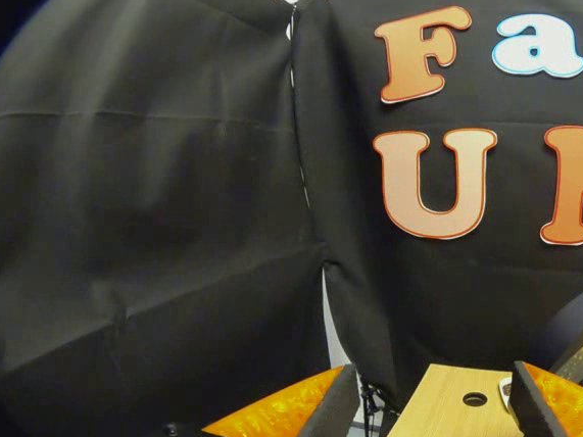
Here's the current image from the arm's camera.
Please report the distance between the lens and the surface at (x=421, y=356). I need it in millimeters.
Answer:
roughly 937 millimeters
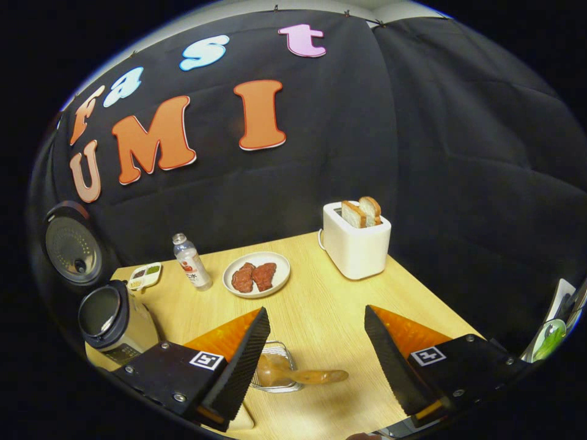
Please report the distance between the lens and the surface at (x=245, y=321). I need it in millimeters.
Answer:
roughly 118 millimeters
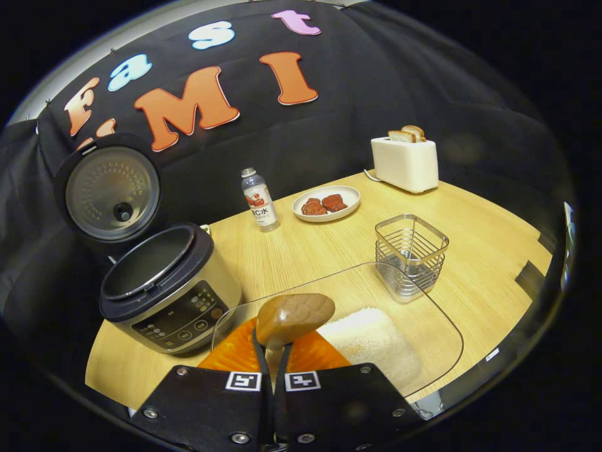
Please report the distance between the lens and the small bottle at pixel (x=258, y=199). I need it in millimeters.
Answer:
roughly 514 millimeters
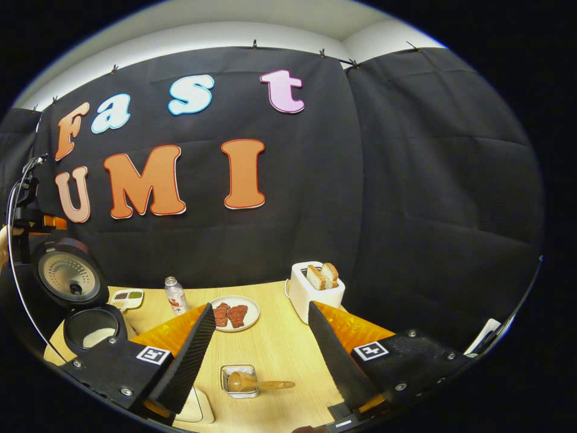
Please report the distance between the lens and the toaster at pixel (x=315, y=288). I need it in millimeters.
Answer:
roughly 513 millimeters
